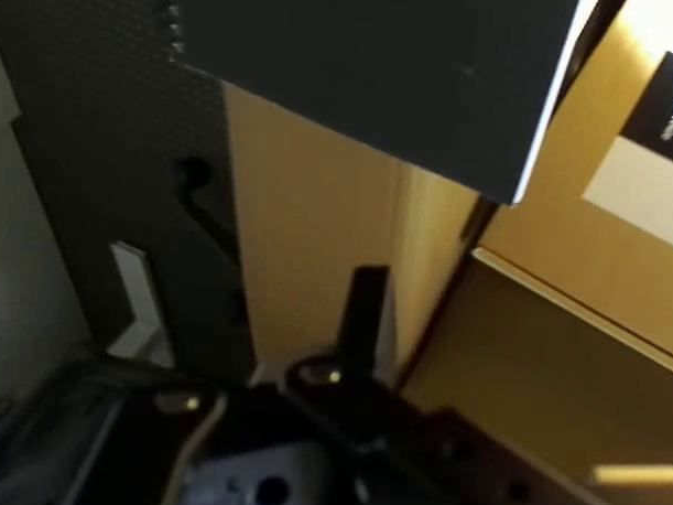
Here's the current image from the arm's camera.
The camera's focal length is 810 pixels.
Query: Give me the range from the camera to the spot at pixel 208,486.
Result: 10.6 cm.
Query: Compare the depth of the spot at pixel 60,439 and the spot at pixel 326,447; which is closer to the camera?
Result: The spot at pixel 326,447.
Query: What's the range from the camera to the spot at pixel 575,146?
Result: 40.8 cm.
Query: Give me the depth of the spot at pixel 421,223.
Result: 35.3 cm.
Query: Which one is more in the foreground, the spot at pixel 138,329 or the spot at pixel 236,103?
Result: The spot at pixel 236,103.
